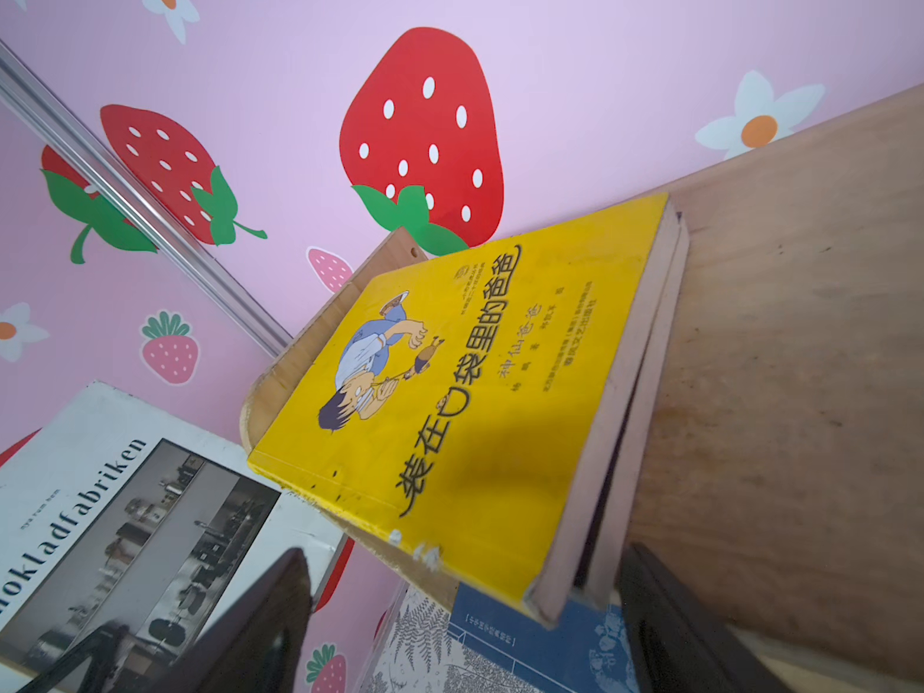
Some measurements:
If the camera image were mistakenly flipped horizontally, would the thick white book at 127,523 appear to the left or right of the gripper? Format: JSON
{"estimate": "right"}
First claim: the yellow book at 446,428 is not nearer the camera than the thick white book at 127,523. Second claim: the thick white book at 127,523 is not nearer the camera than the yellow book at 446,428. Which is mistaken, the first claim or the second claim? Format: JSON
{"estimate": "the first claim"}
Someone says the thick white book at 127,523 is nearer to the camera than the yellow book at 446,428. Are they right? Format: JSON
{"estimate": "no"}
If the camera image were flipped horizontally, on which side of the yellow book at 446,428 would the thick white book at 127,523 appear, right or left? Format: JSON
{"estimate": "right"}
